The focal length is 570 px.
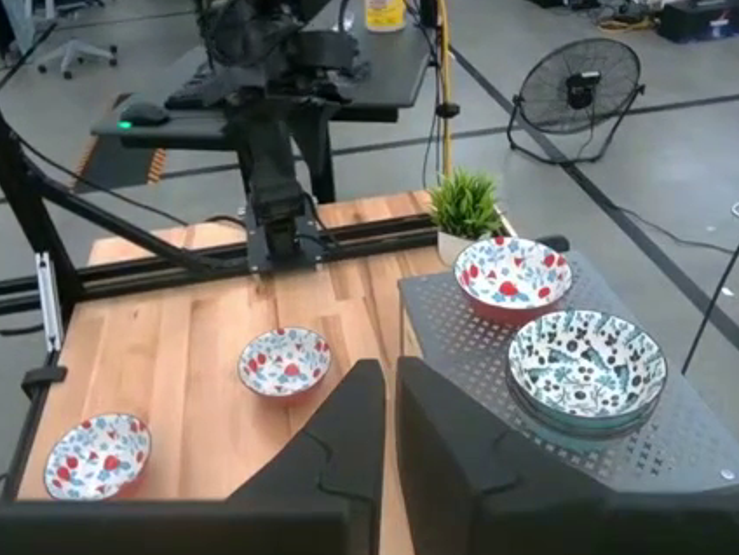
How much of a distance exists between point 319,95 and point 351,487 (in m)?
0.62

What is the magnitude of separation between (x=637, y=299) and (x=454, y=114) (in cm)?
108.9

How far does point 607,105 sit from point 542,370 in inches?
102.89

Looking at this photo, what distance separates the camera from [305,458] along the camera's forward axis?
2.59 inches

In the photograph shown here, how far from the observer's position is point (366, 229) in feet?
3.32

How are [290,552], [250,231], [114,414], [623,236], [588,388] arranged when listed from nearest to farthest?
[290,552] < [588,388] < [114,414] < [250,231] < [623,236]

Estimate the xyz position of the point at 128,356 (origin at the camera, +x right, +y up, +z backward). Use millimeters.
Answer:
(-358, -118, -814)

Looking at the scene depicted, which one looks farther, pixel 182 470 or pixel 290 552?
pixel 182 470

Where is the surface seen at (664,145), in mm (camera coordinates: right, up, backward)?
(1508, 673, -2987)

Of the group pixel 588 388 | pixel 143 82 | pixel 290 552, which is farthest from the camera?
pixel 143 82

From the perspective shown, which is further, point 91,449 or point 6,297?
point 6,297

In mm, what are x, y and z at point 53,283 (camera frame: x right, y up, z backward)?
(-491, -10, -845)

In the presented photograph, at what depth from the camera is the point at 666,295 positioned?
6.954 ft

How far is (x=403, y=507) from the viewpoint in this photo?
625mm

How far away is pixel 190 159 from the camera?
10.327ft

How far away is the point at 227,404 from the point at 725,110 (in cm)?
349.2

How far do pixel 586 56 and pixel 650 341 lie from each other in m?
2.49

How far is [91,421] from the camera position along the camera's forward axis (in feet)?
2.17

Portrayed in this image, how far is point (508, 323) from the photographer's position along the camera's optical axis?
23.31 inches

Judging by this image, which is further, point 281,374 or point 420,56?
point 420,56

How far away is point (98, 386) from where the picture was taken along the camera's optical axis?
771 mm

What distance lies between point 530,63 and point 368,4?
2854 mm

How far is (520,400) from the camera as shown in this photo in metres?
0.47
